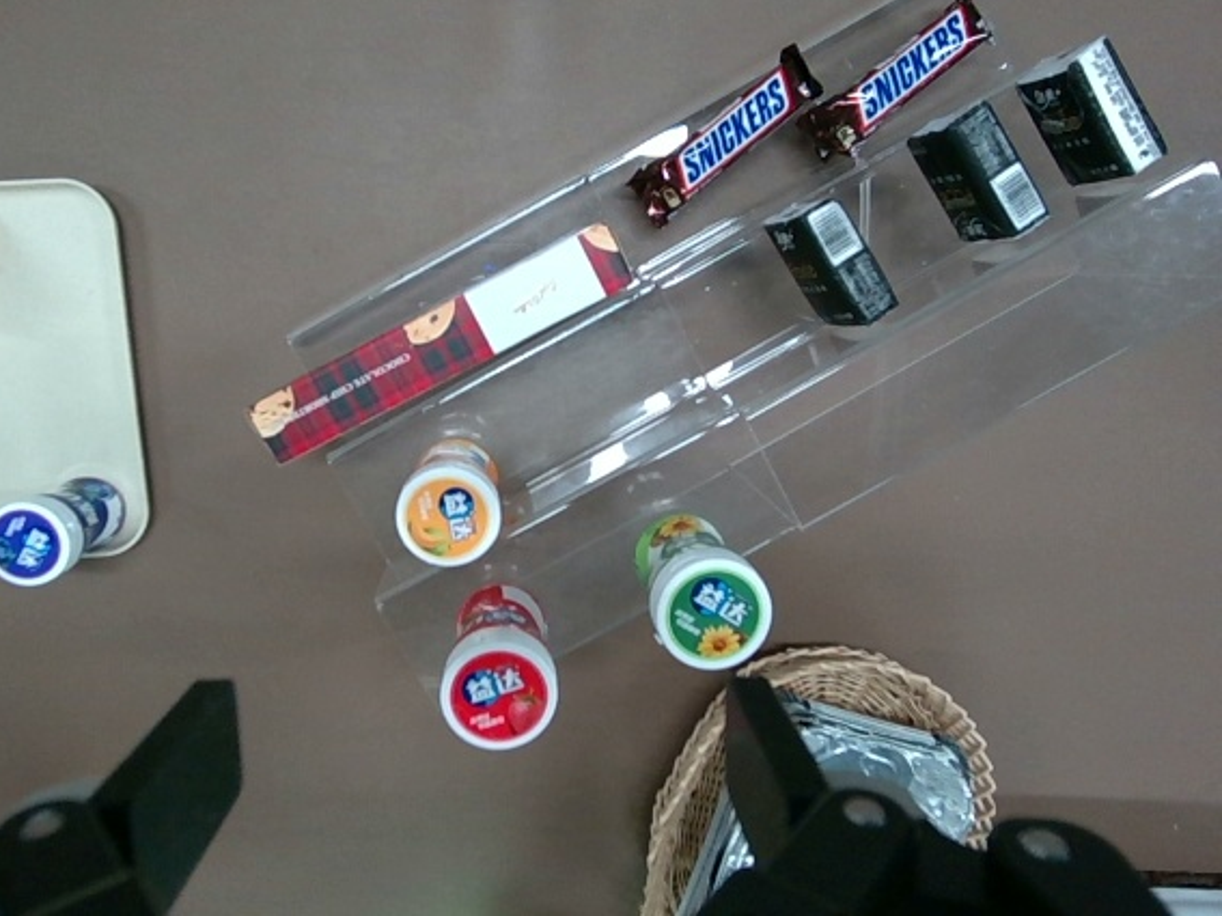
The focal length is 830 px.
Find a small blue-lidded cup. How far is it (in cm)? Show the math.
Location: (37, 537)
Endpoints: (41, 496), (69, 568)
Size in pixels = sqrt((69 - 41)^2 + (568 - 496)^2) = 77 px
Actual size ≈ 4.9 cm
Depth = focal length * actual size / size in pixels = 830 * 4.9 / 77 = 52.8 cm
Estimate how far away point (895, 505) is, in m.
0.619
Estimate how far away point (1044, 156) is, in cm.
55.7
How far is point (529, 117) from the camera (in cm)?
57.3
